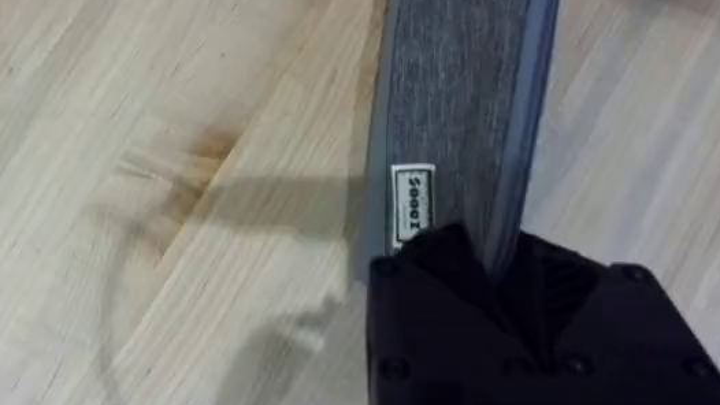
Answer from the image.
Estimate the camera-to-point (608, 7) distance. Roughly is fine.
281 mm
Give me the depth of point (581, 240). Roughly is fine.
272 mm
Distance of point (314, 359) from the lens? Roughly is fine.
256 mm
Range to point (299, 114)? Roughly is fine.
264 mm
